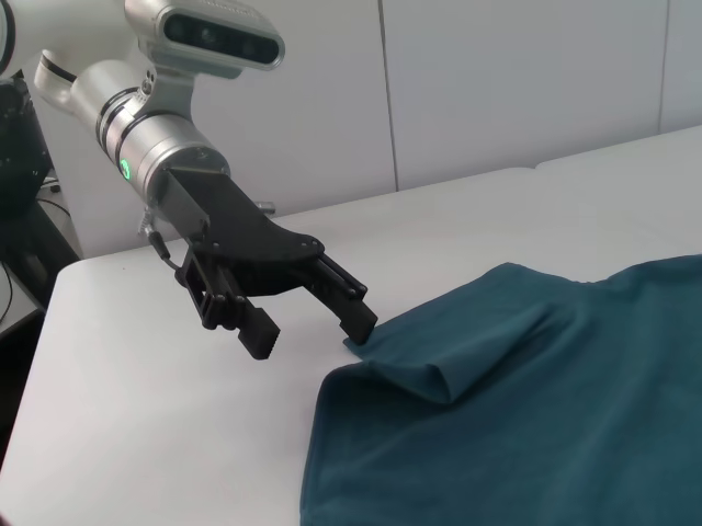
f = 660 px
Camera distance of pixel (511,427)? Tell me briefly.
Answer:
Around 43.1 centimetres.
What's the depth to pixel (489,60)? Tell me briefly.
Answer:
I'd say 83.1 centimetres.
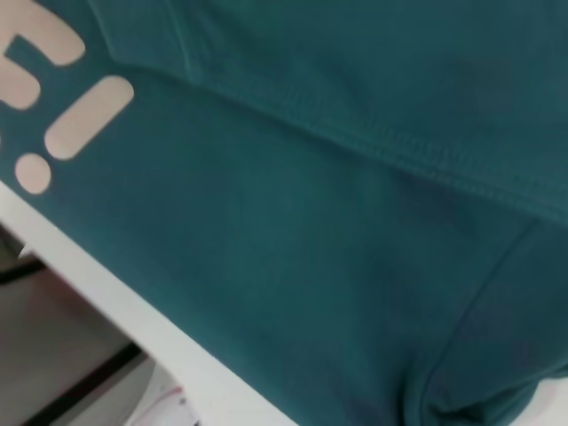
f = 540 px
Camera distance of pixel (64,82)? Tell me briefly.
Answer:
Around 22.2 centimetres.
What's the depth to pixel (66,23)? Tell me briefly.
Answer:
I'd say 21.7 centimetres.
